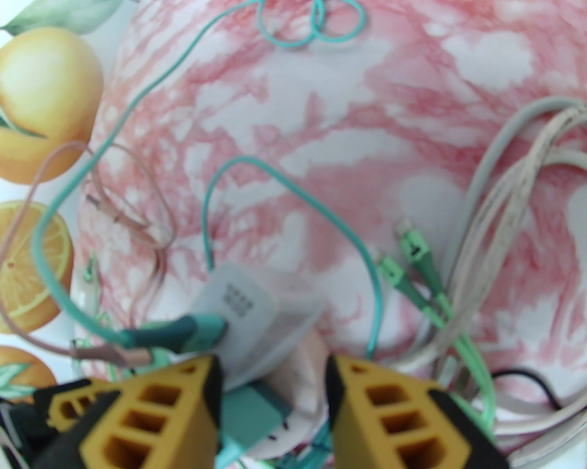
Prompt: Give an estimate of the distance between the spot at <157, 341> and the spot at <92, 282>. [cm] Reply in plain English.
Response: Straight-line distance, the spot at <157, 341> to the spot at <92, 282>: 34.9 cm.

Prompt: is the spot at <179, 14> further away than 15 cm from cam
Response: Yes

Prompt: the depth at the spot at <213, 259> (cm)? Use a full sentence.
Response: The range from the camera to the spot at <213, 259> is 21.1 cm.

Prompt: Is the spot at <377, 122> less than 10 cm from the camera?
Response: No

Prompt: For this photo, is the spot at <179, 349> or the spot at <51, 237> closer to the camera? Use a full sentence.
Response: Comparing the spot at <179, 349> and the spot at <51, 237>, the smaller distance from the camera belongs to the spot at <179, 349>.

